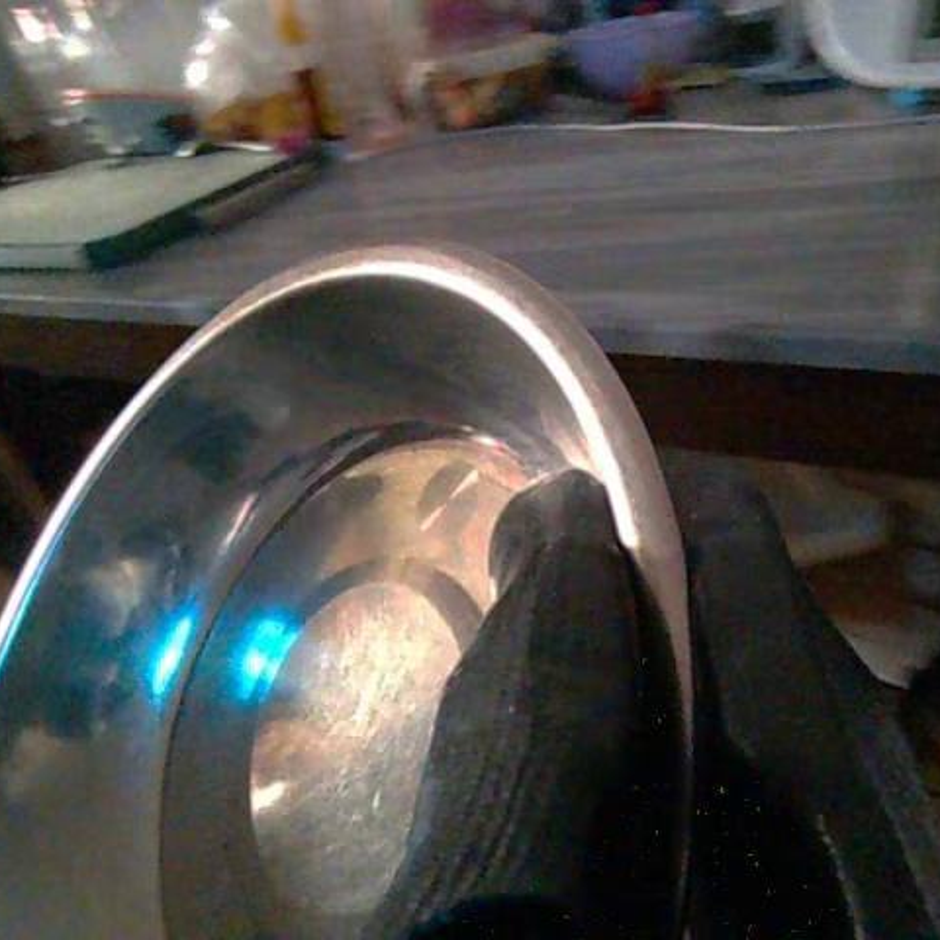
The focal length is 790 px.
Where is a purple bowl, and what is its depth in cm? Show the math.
Location: (613, 49)
Edge pixels: (581, 70), (698, 31)
Size in the image = √((698 - 581)² + (70 - 31)²) = 123 px
Real size ≈ 12.2 cm
Distance = focal length · real size / size in the image = 790 · 12.2 / 123 = 78.4 cm
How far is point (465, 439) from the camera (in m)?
0.14
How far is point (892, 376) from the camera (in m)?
0.32
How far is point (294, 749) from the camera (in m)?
0.15
